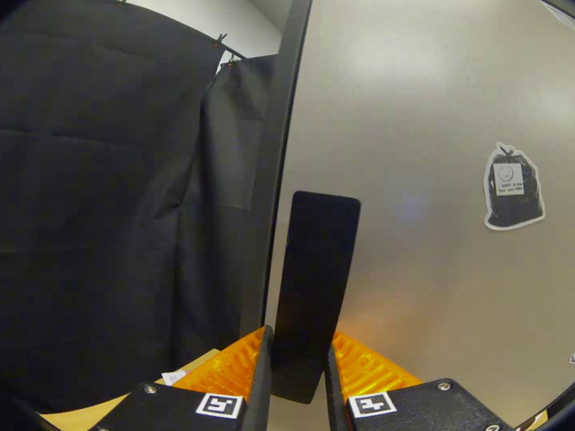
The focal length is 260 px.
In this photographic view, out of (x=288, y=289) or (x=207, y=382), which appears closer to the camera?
(x=207, y=382)

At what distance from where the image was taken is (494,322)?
0.102 metres

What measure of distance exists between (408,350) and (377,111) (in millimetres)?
163

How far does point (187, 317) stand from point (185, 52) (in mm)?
1075

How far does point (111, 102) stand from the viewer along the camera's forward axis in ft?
1.686

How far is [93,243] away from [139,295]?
225 mm

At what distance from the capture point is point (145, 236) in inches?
26.74

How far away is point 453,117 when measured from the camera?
112 millimetres

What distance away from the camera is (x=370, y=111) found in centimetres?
13.1

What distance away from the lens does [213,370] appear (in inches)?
3.35

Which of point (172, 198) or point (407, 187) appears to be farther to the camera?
point (172, 198)

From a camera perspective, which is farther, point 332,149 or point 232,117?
point 232,117

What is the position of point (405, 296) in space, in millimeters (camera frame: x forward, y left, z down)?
(125, -65, 51)

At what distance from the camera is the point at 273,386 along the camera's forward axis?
120 mm

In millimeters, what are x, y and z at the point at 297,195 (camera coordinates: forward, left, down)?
(110, -4, -10)

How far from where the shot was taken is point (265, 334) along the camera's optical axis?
4.87 inches

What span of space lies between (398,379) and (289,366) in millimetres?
63

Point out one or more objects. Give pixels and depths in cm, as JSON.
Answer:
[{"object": "black door handle", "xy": [314, 293], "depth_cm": 10.9}, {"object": "pale cabinet door", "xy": [462, 185], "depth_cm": 11.3}]
